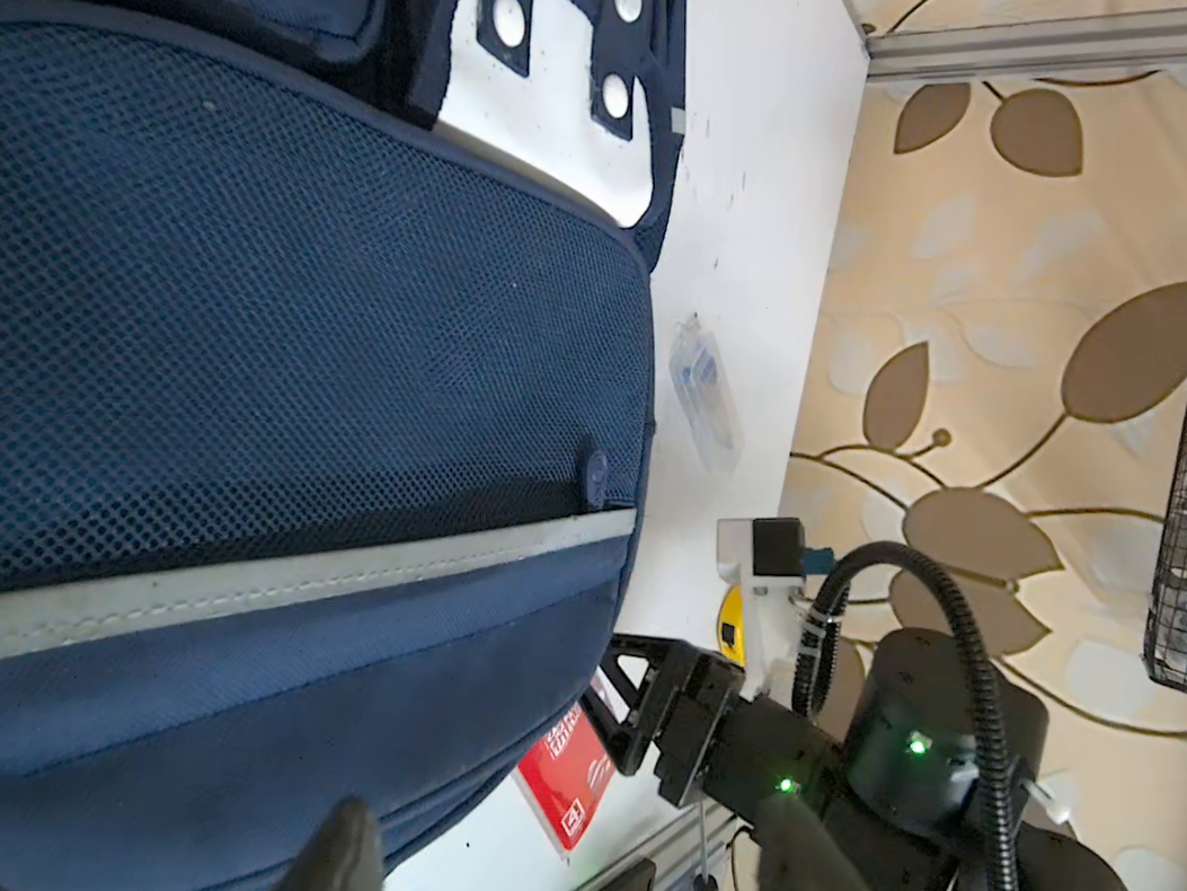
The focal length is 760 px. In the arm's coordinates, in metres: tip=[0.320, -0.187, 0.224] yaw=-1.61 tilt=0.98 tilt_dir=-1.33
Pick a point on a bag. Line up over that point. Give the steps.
Bag: at (77, 411)
Spot straight below the gripper: (172, 631)
Offset right in the picture ~ -0.010 m
Offset up in the picture ~ 0.042 m
Picture right, in the arm's axes = (cos(yaw), sin(yaw)) = (cos(-1.61), sin(-1.61)) = (-0.039, -0.999)
Picture up, in the arm's axes = (-sin(yaw), cos(yaw)) = (0.999, -0.039)
Move = offset right * picture right + offset up * picture up = -0.010 * (-0.039, -0.999) + 0.042 * (0.999, -0.039) = (0.042, 0.008) m
New position = tip + move = (0.320, -0.187) + (0.042, 0.008) = (0.362, -0.179) m
Distance to move = sqrt(0.042**2 + 0.008**2) = 0.043 m
Lined up to begin with (within 0.02 m)? 0.043 >= 0.02, so no
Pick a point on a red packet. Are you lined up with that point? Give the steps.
Red packet: at (566, 773)
Spot straight below the gripper: (172, 631)
Offset right in the picture ~ 0.277 m
Offset up in the picture ~ -0.247 m
Picture right, in the arm's axes = (cos(yaw), sin(yaw)) = (cos(-1.61), sin(-1.61)) = (-0.039, -0.999)
Picture up, in the arm's axes = (-sin(yaw), cos(yaw)) = (0.999, -0.039)
Move = offset right * picture right + offset up * picture up = 0.277 * (-0.039, -0.999) + (-0.247) * (0.999, -0.039) = (-0.258, -0.267) m
New position = tip + move = (0.320, -0.187) + (-0.258, -0.267) = (0.062, -0.454) m
Distance to move = sqrt((-0.258)**2 + (-0.267)**2) = 0.371 m
Lined up (within 0.02 m)? 0.371 >= 0.02, so no
